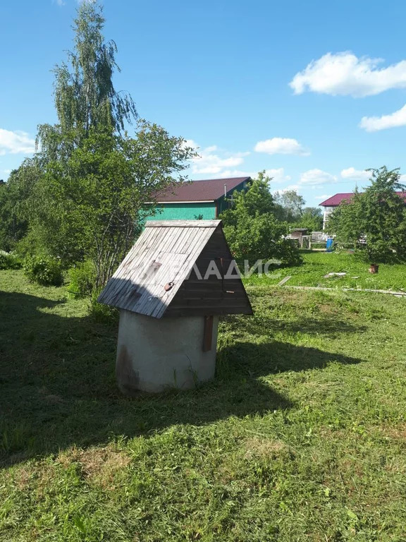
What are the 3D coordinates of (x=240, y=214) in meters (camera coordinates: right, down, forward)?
(2.12, -3.24, 23.55)

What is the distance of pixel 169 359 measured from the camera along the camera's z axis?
588 cm

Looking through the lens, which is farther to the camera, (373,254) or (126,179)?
(373,254)

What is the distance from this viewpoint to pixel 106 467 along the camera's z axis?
4.05 meters

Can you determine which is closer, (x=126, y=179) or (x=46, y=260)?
(x=126, y=179)

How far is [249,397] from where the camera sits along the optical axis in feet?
19.1

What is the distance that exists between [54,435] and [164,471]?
151cm

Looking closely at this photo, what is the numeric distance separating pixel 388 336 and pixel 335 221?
23.0 metres

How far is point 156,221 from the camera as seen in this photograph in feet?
23.7

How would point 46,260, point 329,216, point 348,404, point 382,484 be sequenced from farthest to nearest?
point 329,216, point 46,260, point 348,404, point 382,484

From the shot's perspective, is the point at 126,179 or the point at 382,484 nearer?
the point at 382,484

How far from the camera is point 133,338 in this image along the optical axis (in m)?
6.09

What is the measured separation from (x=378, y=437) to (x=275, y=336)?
4.43 m

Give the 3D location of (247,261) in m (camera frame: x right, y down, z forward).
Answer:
(2.37, -0.50, 21.78)

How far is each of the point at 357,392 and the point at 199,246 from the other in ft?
10.3

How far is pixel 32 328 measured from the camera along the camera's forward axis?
9.50 m

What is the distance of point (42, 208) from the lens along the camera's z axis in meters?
20.1

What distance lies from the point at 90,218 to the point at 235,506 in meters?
8.29

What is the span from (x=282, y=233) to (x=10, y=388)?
17801 mm

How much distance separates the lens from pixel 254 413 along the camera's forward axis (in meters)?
5.23

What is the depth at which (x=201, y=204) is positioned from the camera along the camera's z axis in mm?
29141

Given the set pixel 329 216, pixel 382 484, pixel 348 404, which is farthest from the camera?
pixel 329 216

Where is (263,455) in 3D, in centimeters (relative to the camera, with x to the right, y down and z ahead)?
(63, 190, 425)
